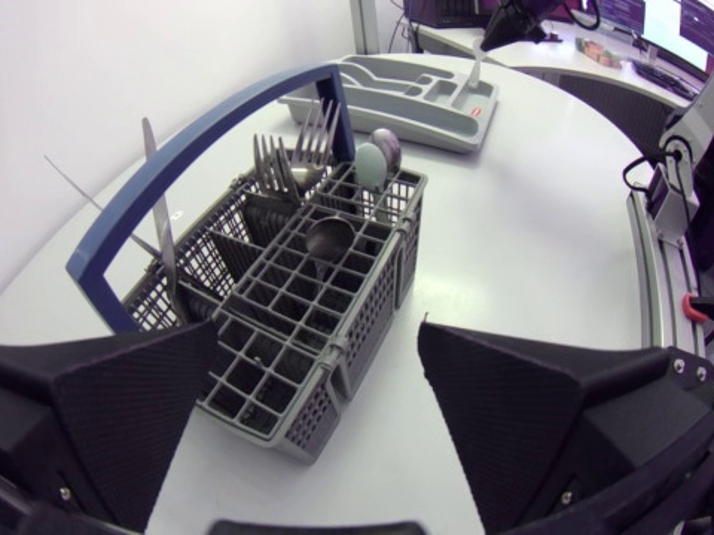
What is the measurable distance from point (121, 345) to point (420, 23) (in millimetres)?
1516

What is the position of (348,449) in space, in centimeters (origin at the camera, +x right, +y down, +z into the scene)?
(-0.3, 14.4, 23.8)

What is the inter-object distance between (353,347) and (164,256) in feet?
0.466

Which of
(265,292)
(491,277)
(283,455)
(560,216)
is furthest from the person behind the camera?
(560,216)

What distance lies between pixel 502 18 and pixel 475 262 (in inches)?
12.44

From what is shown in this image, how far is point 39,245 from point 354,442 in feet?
2.115

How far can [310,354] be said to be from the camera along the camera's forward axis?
0.172m

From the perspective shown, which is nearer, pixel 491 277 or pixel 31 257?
pixel 491 277

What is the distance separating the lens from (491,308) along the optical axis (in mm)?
310

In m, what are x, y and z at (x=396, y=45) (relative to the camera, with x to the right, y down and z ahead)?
(0.208, -0.997, 1.285)

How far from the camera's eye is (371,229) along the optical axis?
224mm

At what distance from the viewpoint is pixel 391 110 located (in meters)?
0.547

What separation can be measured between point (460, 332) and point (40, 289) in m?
0.585

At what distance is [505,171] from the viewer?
0.445m

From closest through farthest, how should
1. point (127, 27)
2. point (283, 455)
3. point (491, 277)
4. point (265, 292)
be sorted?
point (265, 292) → point (283, 455) → point (491, 277) → point (127, 27)

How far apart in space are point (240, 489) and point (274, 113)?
647mm

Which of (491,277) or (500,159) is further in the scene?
(500,159)

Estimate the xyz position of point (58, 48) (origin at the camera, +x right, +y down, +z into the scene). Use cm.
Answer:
(-51.4, -38.2, 31.6)

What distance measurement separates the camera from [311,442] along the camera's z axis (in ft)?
0.662

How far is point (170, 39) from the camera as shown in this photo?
1.727 ft

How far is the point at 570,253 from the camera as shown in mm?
342

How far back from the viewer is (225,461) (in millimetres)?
230

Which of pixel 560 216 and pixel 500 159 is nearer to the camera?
pixel 560 216
